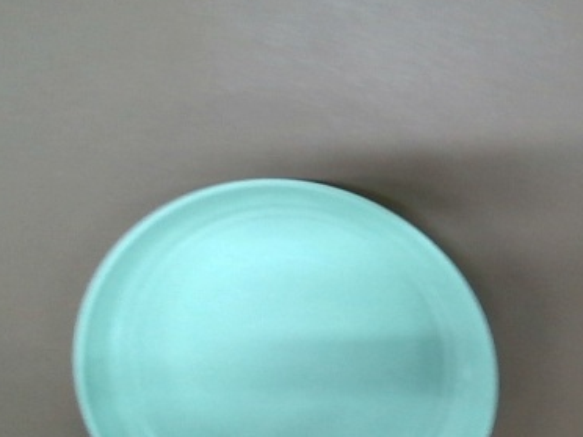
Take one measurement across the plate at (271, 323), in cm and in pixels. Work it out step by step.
Physical span ≈ 19.5 cm
Edges: (73, 361), (493, 344)
Span in pixels = √((493 - 73)² + (361 - 344)²) = 420 px
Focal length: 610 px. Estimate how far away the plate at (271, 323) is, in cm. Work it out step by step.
Depth = focal length · physical span / span in pixels = 610 · 19.5 / 420 = 28.3 cm
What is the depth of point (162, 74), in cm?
27.3
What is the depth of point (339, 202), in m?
0.263
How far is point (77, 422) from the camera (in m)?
0.322
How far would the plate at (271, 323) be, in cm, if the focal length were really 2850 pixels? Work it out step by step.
Depth = focal length · physical span / span in pixels = 2850 · 19.5 / 420 = 132.3 cm
